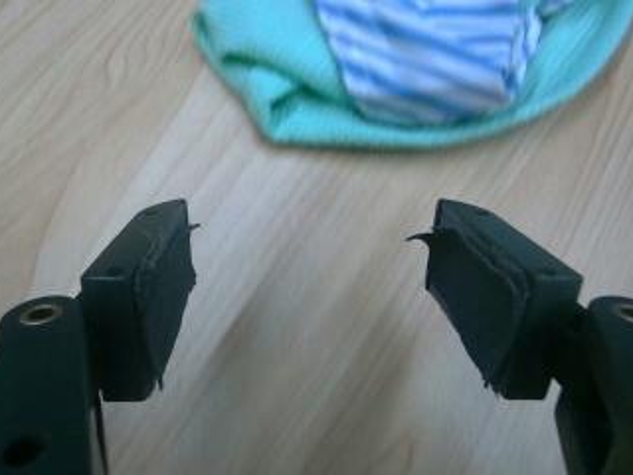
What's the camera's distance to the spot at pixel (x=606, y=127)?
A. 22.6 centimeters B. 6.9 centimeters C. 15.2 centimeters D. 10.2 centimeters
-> C.
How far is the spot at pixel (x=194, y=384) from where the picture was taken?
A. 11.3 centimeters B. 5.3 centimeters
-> A.
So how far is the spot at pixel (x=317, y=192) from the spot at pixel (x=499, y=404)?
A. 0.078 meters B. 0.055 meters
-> A.
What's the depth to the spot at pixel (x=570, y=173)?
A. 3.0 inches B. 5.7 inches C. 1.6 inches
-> B.
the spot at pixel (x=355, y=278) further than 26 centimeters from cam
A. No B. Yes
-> A.
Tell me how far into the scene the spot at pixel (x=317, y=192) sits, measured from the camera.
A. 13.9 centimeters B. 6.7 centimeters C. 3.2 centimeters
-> A.
